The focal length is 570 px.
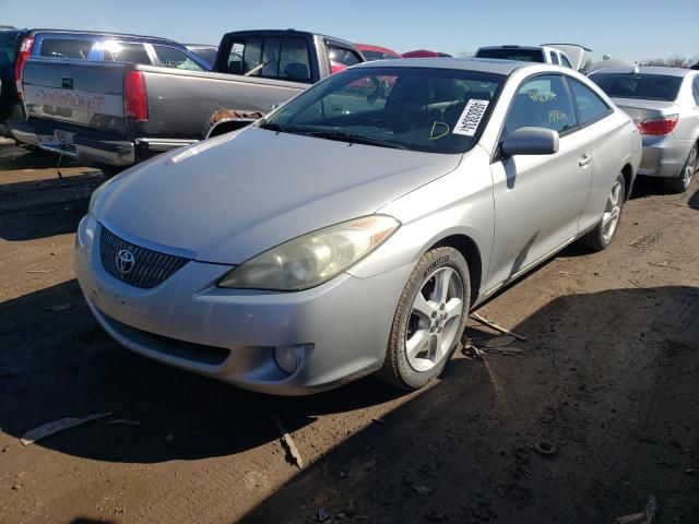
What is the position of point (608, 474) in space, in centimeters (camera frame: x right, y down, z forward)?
(107, 88, 234)

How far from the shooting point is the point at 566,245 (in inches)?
163

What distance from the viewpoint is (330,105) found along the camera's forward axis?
3865mm

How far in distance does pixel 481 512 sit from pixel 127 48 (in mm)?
8377

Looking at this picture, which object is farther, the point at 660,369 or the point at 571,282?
the point at 571,282

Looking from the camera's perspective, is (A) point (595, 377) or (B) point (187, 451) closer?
(B) point (187, 451)

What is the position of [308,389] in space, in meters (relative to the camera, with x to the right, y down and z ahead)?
(-0.17, 0.53, 2.34)

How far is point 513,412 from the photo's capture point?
2.72m

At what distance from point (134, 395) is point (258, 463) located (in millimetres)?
778

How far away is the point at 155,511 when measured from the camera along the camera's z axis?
210 cm

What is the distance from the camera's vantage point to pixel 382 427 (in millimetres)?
2592

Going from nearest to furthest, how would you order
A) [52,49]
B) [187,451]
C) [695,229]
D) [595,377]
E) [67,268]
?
[187,451] → [595,377] → [67,268] → [695,229] → [52,49]

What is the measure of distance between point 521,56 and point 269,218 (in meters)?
9.97

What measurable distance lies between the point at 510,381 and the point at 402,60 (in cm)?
239

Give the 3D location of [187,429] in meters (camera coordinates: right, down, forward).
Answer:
(-0.72, 0.75, 2.53)

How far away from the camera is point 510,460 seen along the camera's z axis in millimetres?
2400

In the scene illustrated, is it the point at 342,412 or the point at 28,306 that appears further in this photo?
the point at 28,306

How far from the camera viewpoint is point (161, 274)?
2350 millimetres

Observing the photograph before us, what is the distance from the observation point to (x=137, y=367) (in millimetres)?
2965

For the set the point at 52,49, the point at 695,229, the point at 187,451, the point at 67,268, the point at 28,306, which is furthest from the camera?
the point at 52,49

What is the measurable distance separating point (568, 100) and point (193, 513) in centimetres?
364

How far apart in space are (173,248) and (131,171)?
1.07 m

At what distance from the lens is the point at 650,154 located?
21.8 feet
